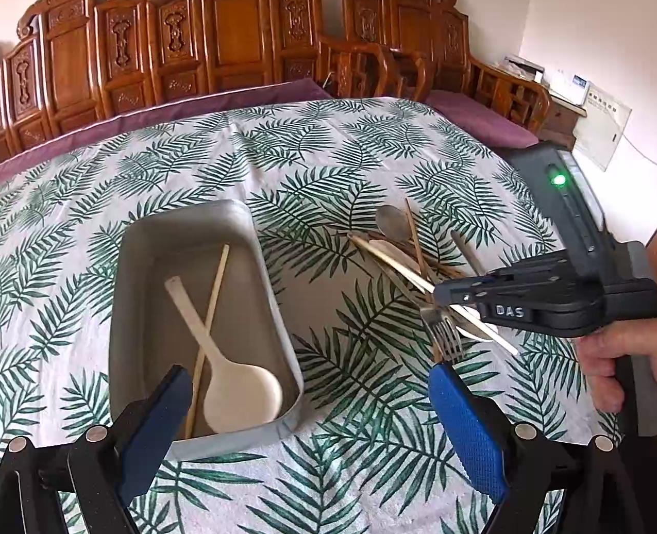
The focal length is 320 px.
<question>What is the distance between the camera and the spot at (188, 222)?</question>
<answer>28.4 cm, roughly.</answer>
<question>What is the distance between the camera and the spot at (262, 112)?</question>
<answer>59.6 cm, roughly.</answer>
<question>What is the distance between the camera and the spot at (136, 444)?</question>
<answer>6.4 cm, roughly.</answer>
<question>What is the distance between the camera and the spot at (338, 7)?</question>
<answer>105.0 cm, roughly.</answer>
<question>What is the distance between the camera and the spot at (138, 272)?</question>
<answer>25.9 cm, roughly.</answer>
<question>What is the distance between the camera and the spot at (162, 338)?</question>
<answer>23.7 cm, roughly.</answer>
